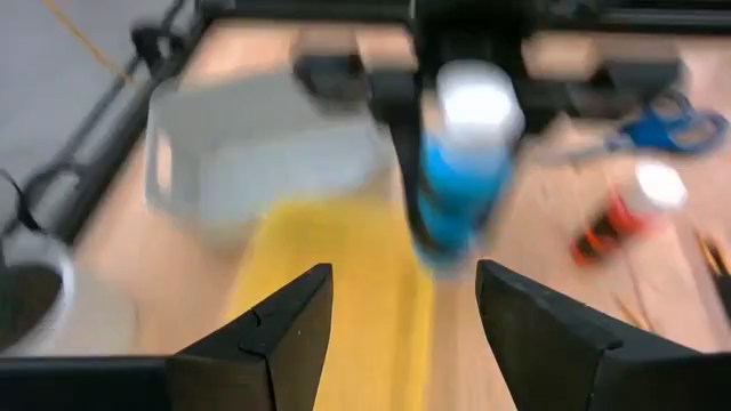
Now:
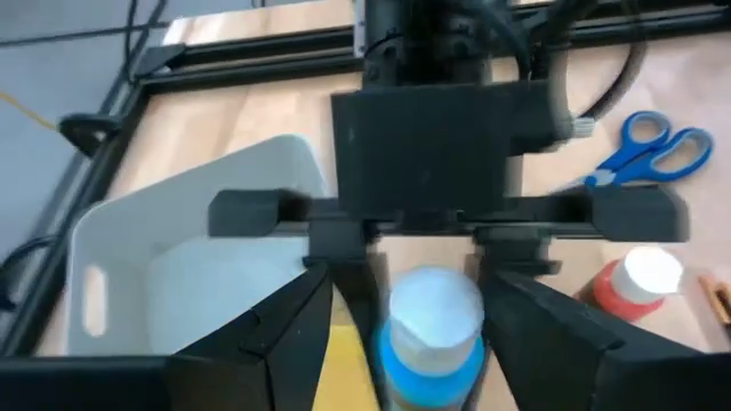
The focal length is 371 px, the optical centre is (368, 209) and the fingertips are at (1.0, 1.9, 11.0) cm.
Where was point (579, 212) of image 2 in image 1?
[599, 81]
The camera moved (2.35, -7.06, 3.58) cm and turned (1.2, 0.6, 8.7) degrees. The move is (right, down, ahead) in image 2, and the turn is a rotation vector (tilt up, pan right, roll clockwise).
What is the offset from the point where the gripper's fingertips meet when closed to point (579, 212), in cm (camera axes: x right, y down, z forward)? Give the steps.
In image 1: (599, 81)
Lens distortion: small
Without the rotation = (599, 81) rotated by (-1.2, -0.6, -8.7) degrees = (571, 58)
Parallax in y = 58 - 212 = -154 px
Pixels from centre = 58 - 209 = -151 px
Depth = (focal length * move down - pixels from centre * move ahead) / parallax = (371 * (-7.06) - (-151) * 3.58) / (-154) = (-2619.26 - (-540.58)) / (-154) = -2078.68 / (-154) = 13.5 cm
Right of the camera = (x - centre x) * depth / focal length = (579 - 368) * 13.5 / 371 = 7.7 cm
Down from the camera = (y - centre y) * depth / focal length = (212 - 209) * 13.5 / 371 = 0.1 cm
Offset = (right, down, depth) - fingertips = (7.7, 0.1, 13.5) - (1.0, 1.9, 11.0) = (6.7, -1.8, 2.5) cm
Between the fingers? no
